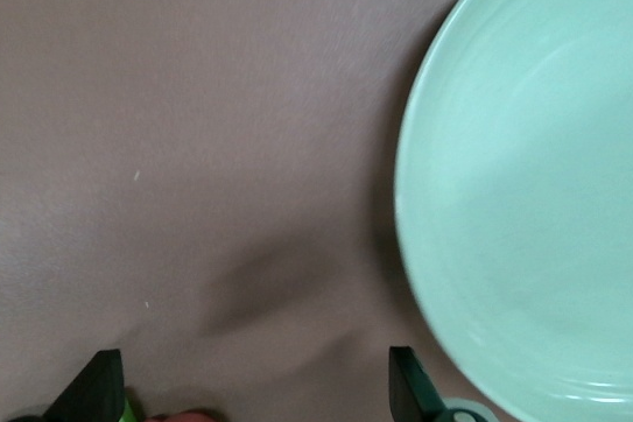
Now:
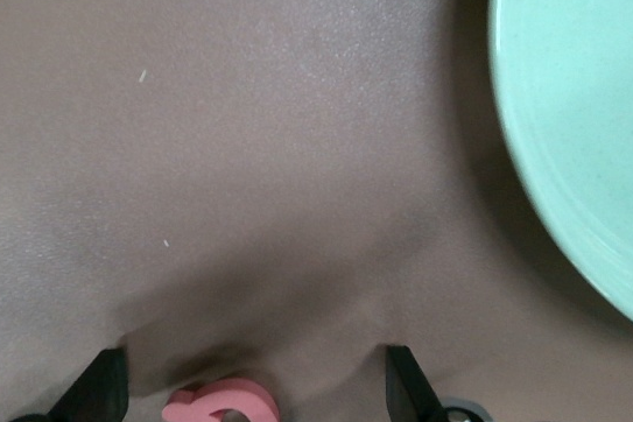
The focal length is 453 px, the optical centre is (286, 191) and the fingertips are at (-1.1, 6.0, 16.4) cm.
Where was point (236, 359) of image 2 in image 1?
[195, 397]
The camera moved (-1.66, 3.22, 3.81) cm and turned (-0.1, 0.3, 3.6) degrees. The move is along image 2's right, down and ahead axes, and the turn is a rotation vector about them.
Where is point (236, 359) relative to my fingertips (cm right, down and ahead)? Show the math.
Match in image 1: (195, 397)
Lens distortion: small
With the camera's turn undone = (195, 397) rotated by (0.1, -0.3, -3.6) degrees = (206, 402)
Shift in y = 402 − 359 = 43 px
Pixels from centre = 402 − 191 = 211 px
Depth = (focal length × move down − pixels from centre × move ahead) ÷ shift = (453 × 3.22 − 211 × 3.81) ÷ 43 = (1458.66 − 803.91) ÷ 43 = 654.75 ÷ 43 = 15.2 cm
Right of the camera = (x − centre x) × depth ÷ focal length = (236 − 286) × 15.2 ÷ 453 = -1.7 cm
Down from the camera = (y − centre y) × depth ÷ focal length = (359 − 191) × 15.2 ÷ 453 = 5.6 cm
Offset = (right, down, depth) − fingertips = (-1.7, 5.6, 15.2) − (-1.1, 6.0, 16.4) = (-0.6, -0.4, -1.2) cm
Is that point where the fingertips would close? yes
